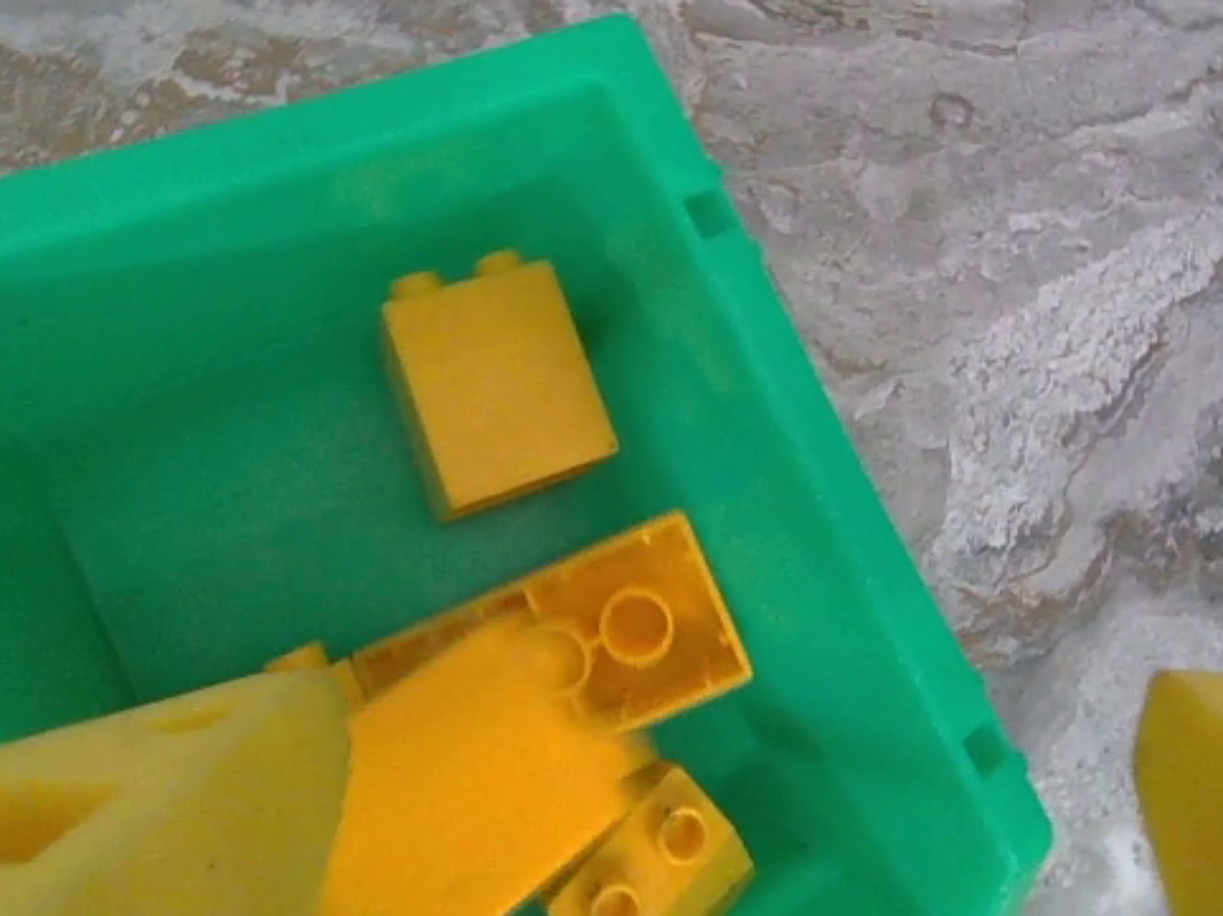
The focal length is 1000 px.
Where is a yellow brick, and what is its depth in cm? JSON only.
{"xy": [485, 353], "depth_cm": 17.7}
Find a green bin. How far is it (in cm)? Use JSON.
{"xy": [163, 485], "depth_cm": 18.1}
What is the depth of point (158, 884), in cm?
6.6
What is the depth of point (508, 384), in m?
0.178
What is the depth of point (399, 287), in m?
0.179
